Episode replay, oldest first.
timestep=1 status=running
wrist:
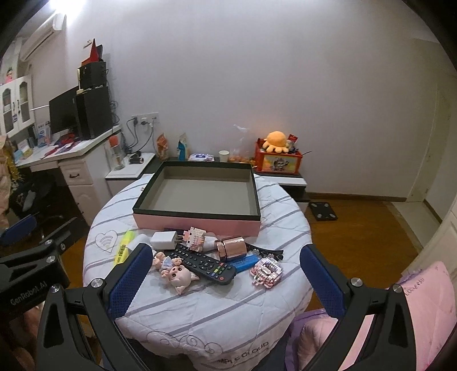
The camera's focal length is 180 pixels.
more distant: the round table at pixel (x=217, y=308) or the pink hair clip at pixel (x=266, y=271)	pink hair clip
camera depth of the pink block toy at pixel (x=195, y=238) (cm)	31.7
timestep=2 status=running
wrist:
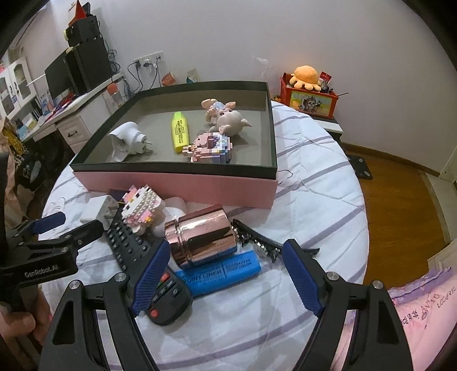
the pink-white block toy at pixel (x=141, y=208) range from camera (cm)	14.8
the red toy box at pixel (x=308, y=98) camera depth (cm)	78.9
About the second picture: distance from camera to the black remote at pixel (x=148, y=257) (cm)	8.7
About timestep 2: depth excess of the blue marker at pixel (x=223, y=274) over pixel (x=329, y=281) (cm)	7.0
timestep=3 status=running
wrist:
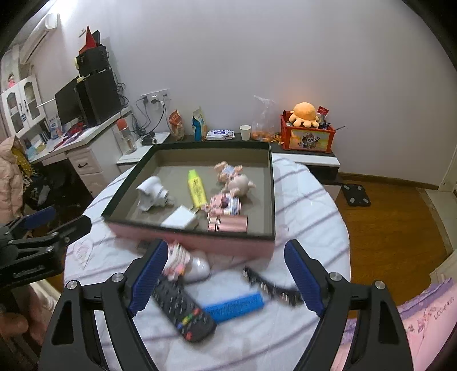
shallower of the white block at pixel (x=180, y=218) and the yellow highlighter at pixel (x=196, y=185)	white block
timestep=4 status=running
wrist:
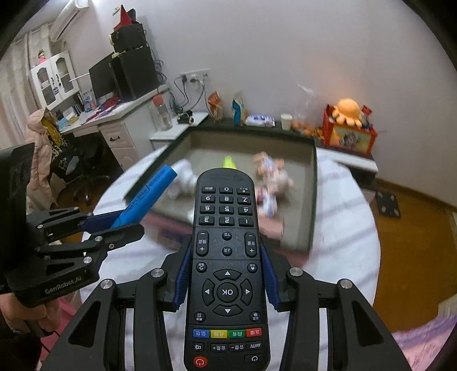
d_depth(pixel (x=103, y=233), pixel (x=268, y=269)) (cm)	4.2
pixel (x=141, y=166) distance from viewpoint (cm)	39.4
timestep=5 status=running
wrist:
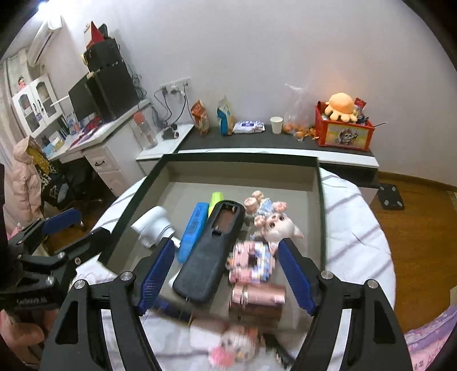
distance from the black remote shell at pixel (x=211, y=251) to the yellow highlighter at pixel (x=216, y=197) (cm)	9.6
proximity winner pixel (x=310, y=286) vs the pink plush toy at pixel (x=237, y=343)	pixel (x=310, y=286)
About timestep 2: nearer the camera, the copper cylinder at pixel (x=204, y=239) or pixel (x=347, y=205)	copper cylinder at pixel (x=204, y=239)
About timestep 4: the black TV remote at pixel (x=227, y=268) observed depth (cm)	9.3
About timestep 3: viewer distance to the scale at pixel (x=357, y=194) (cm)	118.3
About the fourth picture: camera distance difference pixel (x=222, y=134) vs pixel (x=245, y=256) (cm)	26.8
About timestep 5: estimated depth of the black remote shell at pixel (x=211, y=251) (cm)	19.6
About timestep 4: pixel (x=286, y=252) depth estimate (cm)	17.6
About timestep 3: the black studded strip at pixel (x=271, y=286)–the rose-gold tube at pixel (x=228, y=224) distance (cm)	10.0
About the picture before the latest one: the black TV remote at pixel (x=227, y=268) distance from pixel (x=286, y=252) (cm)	10.8
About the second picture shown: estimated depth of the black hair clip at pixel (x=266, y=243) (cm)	15.2
